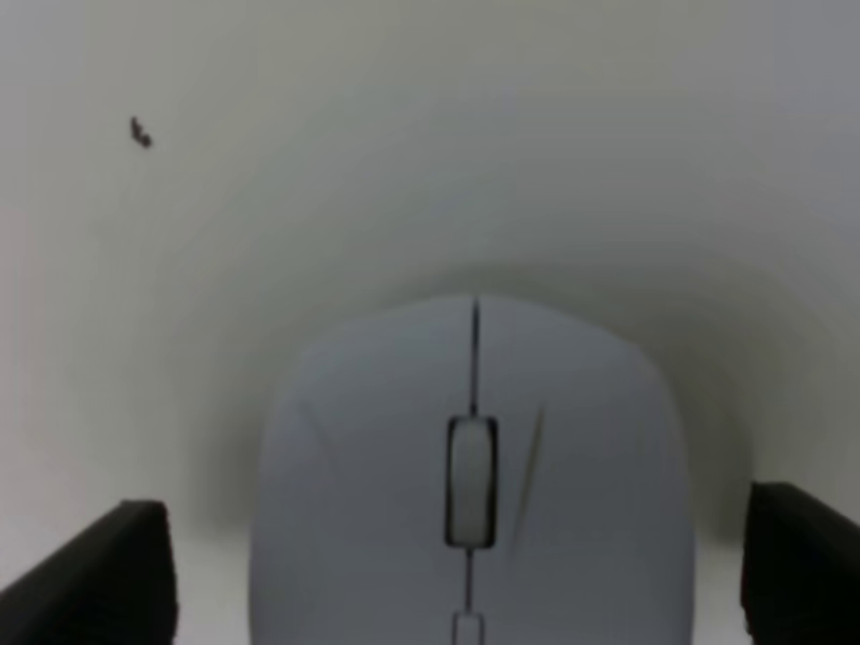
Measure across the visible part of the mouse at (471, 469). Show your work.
Real size ≈ 5.6 cm
Opposite edges: (258, 469), (685, 469)
Size in the image = 685 - 258 = 427 px
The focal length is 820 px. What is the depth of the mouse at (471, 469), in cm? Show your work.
Distance = focal length × real size / size in the image = 820 × 5.6 / 427 = 10.8 cm
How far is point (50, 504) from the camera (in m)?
0.132
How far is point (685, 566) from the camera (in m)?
0.107
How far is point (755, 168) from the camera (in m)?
0.113
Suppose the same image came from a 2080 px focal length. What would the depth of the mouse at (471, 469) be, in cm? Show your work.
Distance = focal length × real size / size in the image = 2080 × 5.6 / 427 = 27.3 cm
